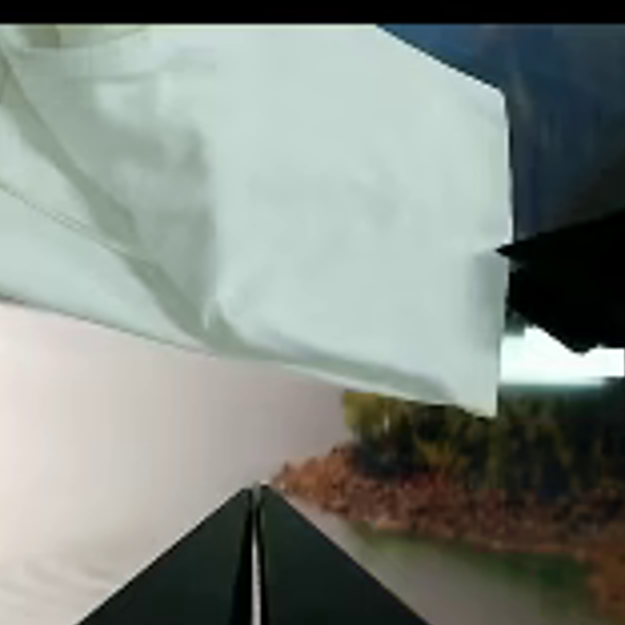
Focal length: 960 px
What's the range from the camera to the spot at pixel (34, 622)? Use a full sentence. The spot at pixel (34, 622) sits 0.409 m from the camera.
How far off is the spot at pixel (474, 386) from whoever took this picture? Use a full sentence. The camera is separated from the spot at pixel (474, 386) by 0.552 m.
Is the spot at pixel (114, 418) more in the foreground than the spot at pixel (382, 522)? Yes
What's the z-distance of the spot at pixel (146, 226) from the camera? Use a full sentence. Relative to the camera, the spot at pixel (146, 226) sits at a depth of 0.432 m.
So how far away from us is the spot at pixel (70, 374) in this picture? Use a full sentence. Measured from the camera, the spot at pixel (70, 374) is 0.433 m away.
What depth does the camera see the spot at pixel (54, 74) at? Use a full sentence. From the viewpoint of this photo, the spot at pixel (54, 74) is 0.392 m away.
